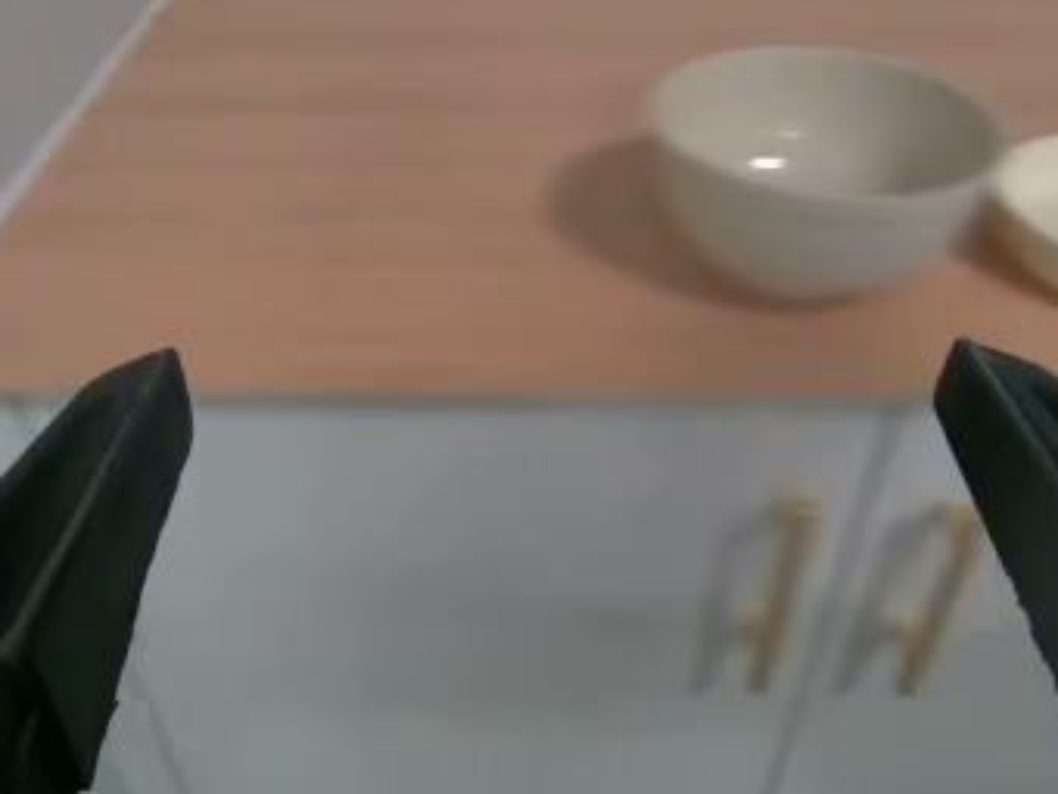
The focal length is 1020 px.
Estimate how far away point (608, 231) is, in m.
0.465
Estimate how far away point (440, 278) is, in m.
0.431
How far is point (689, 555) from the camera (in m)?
0.486
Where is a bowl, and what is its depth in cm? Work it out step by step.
Location: (816, 160)
Endpoints: (658, 174), (991, 174)
Size in pixels = 991 − 658 = 333 px
Physical size ≈ 14.3 cm
Depth = focal length × physical size ÷ size in pixels = 1020 × 14.3 ÷ 333 = 43.8 cm
